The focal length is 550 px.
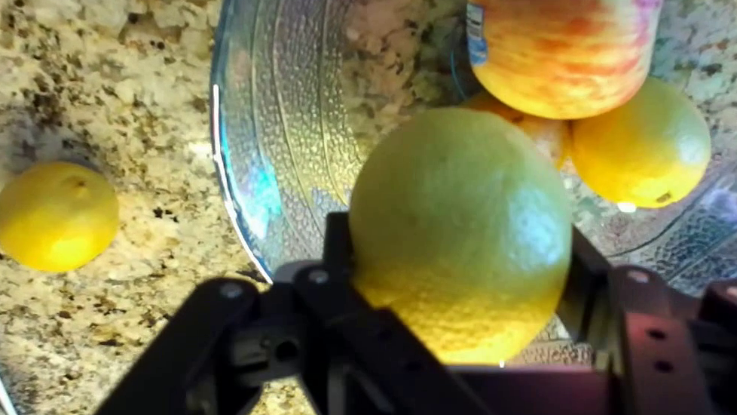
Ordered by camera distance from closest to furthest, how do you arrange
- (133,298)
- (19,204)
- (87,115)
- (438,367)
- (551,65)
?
(438,367), (551,65), (19,204), (87,115), (133,298)

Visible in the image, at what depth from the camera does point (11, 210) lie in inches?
10.45

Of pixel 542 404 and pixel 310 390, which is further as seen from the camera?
pixel 310 390

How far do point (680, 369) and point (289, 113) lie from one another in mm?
173

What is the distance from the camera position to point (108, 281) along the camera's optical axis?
0.36 meters

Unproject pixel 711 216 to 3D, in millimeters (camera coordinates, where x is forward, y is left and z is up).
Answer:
(312, -188, -5)

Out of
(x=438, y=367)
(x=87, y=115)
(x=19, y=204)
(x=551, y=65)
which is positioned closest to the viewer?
(x=438, y=367)

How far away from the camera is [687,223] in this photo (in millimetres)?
320

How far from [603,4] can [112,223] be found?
0.25m

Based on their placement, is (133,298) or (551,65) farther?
(133,298)

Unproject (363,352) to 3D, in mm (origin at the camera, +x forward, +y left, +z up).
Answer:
(91, 1, -24)

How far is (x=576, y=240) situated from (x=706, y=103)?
217 mm

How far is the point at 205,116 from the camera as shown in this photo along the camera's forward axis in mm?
293

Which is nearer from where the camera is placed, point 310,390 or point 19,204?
point 310,390

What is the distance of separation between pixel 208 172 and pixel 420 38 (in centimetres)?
14.0

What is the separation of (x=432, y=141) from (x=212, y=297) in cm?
6.1

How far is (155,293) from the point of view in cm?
37.0

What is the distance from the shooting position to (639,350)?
0.309 feet

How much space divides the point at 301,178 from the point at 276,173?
0.070ft

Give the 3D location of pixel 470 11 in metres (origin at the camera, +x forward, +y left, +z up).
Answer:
(0.211, -0.039, 0.074)

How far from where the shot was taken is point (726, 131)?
316 millimetres

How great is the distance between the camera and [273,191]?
8.74 inches

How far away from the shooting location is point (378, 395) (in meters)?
0.09
